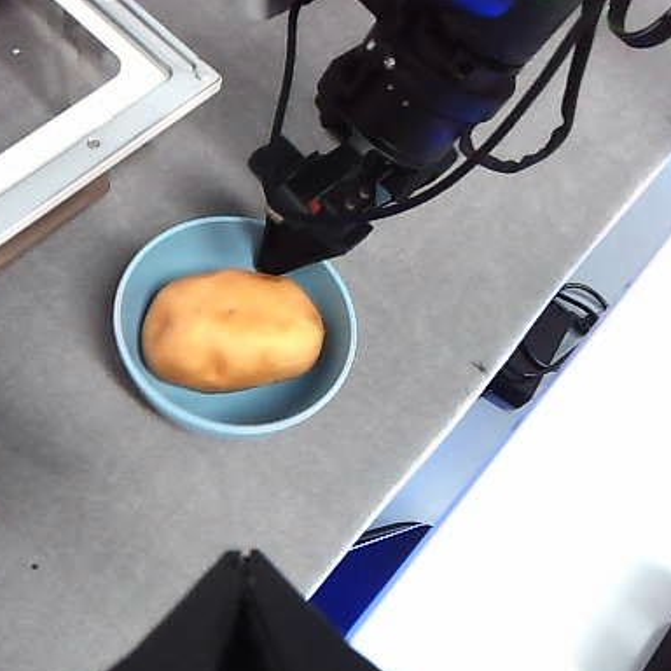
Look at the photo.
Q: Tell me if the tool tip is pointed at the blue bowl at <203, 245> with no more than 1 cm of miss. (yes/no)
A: no
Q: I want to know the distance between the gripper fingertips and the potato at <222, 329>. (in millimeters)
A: 276 mm
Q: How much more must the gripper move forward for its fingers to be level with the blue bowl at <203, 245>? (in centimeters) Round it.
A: 32 cm
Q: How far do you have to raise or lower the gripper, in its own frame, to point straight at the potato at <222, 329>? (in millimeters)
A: 25 mm down
